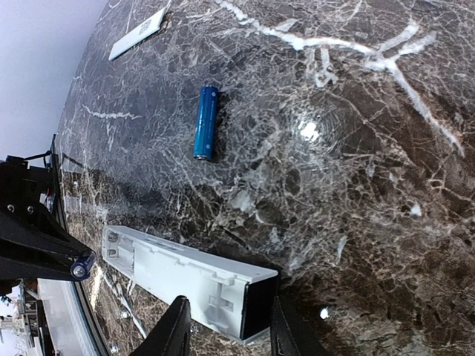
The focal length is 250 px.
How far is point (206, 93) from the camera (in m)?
0.139
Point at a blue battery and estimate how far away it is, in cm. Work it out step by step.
Pixel: (208, 99)
Opposite edges: (196, 121), (215, 123)
Size in the image = sqrt((215 - 196)**2 + (123 - 121)**2) = 19 px
Physical size ~ 1.1 cm
Depth = focal length * physical size / size in the image = 250 * 1.1 / 19 = 14.5 cm
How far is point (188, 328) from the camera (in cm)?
9.1
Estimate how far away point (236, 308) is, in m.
0.088
